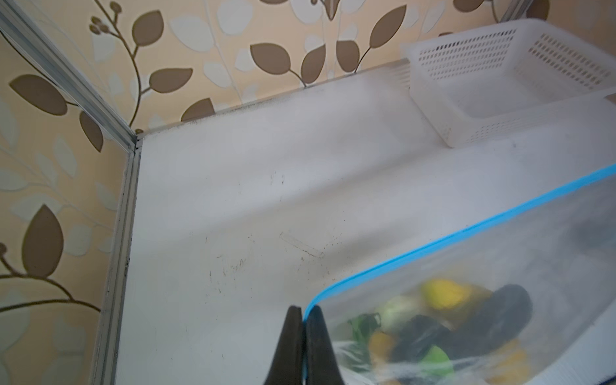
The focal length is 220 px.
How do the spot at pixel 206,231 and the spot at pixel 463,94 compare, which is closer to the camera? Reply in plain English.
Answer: The spot at pixel 206,231 is nearer.
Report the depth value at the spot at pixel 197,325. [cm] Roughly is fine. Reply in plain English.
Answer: It's 34 centimeters away.
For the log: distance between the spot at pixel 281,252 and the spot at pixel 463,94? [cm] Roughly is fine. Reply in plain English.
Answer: approx 59 centimeters
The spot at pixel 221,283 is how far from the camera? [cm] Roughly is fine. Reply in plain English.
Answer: The camera is 38 centimeters from the spot at pixel 221,283.
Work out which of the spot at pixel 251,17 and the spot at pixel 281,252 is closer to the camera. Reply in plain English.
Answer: The spot at pixel 281,252 is nearer.
